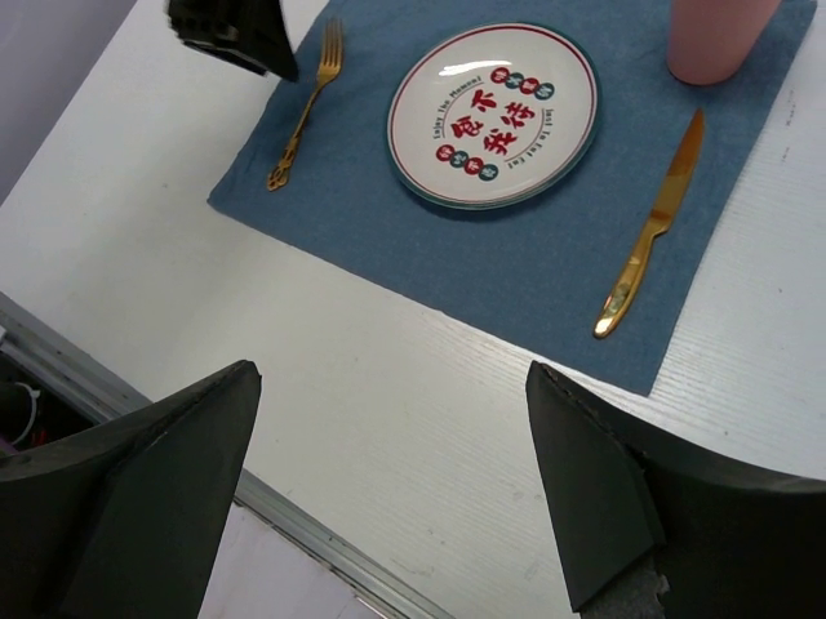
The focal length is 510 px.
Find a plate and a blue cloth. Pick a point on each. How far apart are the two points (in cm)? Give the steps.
Plate: at (492, 119), depth ~ 47.9 cm
Blue cloth: at (525, 274), depth ~ 42.7 cm
Gap in the image plane ~ 15.3 cm
Depth gap = 47.9 - 42.7 = 5.2 cm
Total distance = sqrt(gap in the image plane**2 + depth gap**2) = sqrt(15.3**2 + 5.2**2) = 16.2 cm
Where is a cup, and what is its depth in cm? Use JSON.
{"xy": [715, 32], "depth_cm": 37.6}
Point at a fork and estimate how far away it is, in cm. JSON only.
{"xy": [331, 63], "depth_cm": 56.0}
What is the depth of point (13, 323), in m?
0.605
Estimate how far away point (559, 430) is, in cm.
11.9
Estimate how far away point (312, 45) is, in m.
0.578
